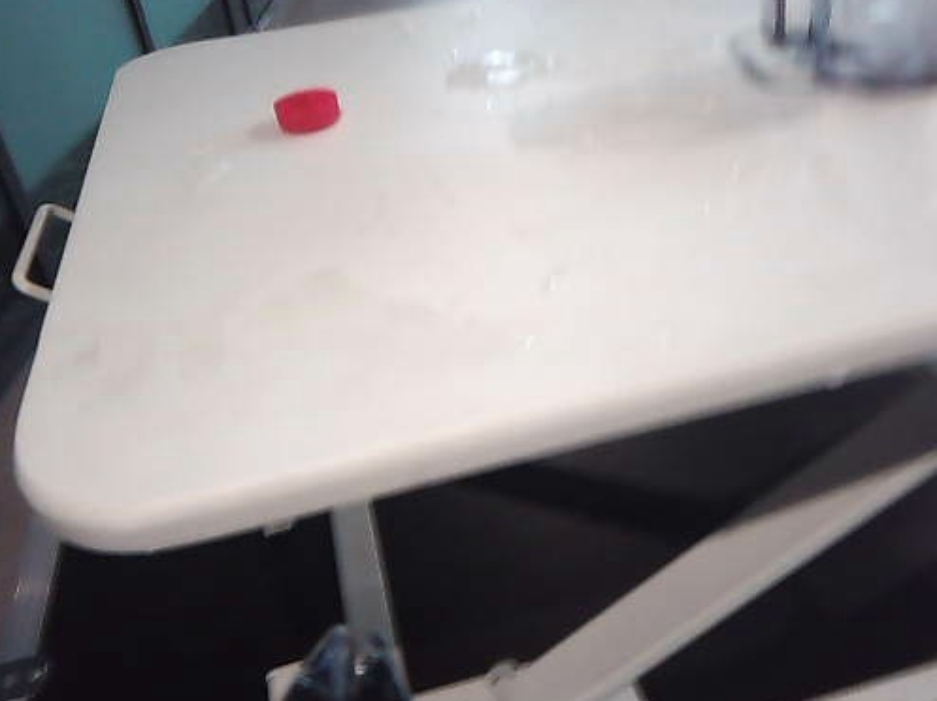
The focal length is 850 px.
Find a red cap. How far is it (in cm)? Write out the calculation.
Location: (304, 112)
Opposite edges: (277, 117), (338, 104)
Size in the image = sqrt((338 - 277)**2 + (117 - 104)**2) = 62 px
Physical size ~ 3.2 cm
Distance from the camera = focal length * physical size / size in the image = 850 * 3.2 / 62 = 43.9 cm
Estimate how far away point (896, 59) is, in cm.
37.8
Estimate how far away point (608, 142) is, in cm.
37.8
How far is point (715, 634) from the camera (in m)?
0.529
